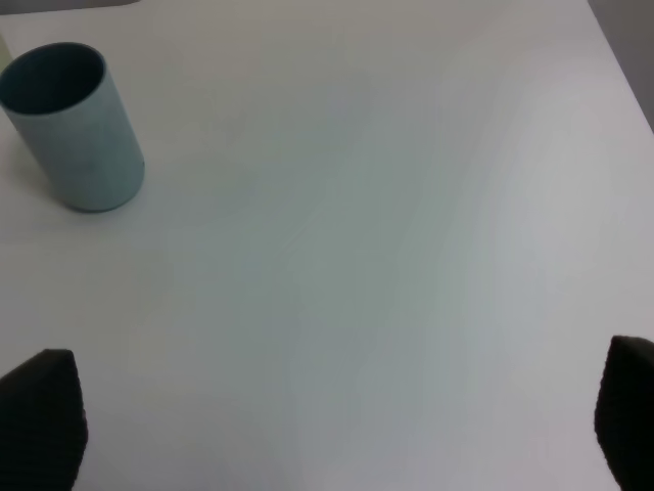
To touch the teal cup, the robot must shift its gripper 15.5 centimetres left, 0.0 centimetres up and 27.7 centimetres forward.
